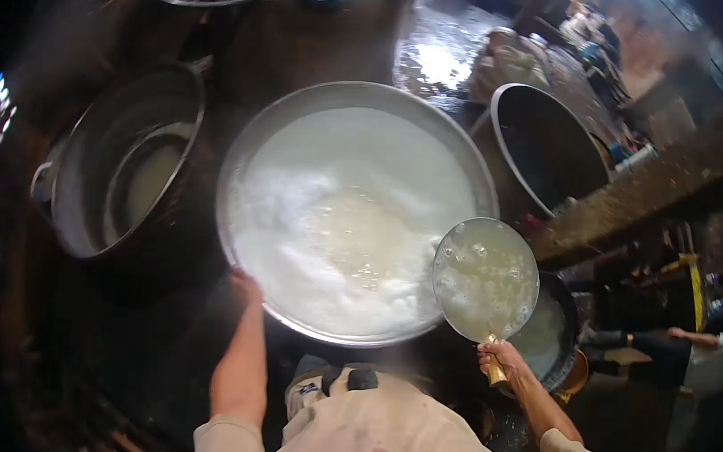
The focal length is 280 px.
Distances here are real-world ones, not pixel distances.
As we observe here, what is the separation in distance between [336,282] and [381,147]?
0.438 metres

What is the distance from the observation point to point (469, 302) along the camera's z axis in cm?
54.7

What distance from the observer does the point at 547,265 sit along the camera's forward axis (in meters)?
0.757

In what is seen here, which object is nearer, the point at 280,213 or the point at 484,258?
the point at 484,258

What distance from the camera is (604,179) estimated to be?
0.967m

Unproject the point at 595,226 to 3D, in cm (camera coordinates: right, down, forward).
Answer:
(61.6, -0.2, 53.5)

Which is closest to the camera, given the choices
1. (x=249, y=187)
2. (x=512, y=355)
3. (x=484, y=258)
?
(x=512, y=355)

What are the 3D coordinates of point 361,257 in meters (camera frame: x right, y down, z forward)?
(-0.001, 0.087, 0.755)

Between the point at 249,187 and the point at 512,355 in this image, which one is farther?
the point at 249,187

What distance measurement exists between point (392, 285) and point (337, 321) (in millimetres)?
180

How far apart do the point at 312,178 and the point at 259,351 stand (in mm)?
531

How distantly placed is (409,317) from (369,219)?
0.976 ft

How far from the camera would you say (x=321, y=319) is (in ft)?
2.211

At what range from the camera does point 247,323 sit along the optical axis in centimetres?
43.7

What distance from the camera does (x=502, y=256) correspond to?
582 mm

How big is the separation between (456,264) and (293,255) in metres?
0.426

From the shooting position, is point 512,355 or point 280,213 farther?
point 280,213

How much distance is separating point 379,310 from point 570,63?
13.735 feet

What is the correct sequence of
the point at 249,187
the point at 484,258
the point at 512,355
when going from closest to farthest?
the point at 512,355 < the point at 484,258 < the point at 249,187

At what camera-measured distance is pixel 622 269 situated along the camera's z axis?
56.94 inches

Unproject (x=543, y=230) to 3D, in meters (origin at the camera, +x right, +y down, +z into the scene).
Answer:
(0.596, 0.013, 0.767)

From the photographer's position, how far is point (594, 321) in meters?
1.775

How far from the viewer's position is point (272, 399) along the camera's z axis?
102.7 cm
